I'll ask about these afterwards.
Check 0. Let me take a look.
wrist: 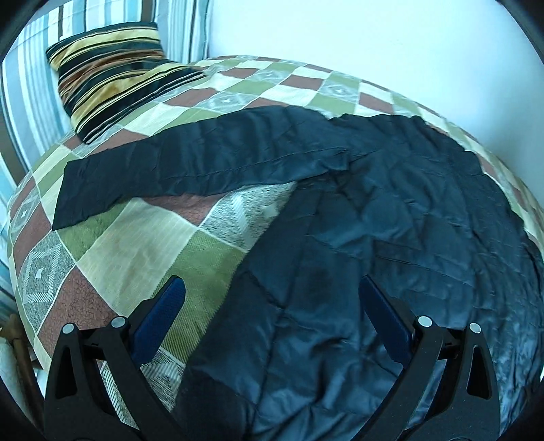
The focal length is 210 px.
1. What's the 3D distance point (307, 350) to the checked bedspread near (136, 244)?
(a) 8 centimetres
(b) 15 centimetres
b
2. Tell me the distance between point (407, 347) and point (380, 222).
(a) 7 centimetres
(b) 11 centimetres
b
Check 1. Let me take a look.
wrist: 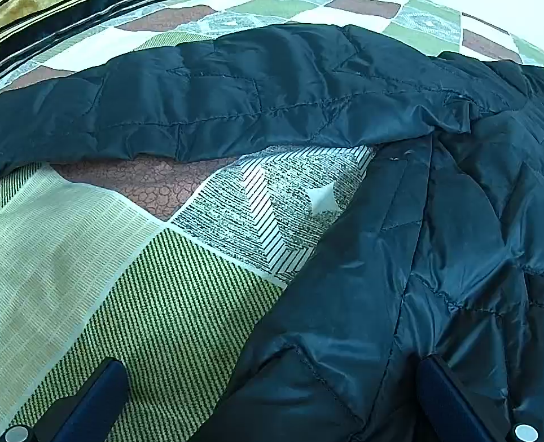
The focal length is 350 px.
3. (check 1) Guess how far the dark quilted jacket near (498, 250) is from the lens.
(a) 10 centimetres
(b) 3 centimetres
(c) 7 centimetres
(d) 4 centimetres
a
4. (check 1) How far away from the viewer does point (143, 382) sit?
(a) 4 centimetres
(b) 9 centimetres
b
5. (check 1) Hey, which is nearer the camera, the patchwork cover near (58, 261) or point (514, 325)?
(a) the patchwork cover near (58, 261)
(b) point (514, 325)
b
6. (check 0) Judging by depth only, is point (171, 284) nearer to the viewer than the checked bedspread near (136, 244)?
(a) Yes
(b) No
a
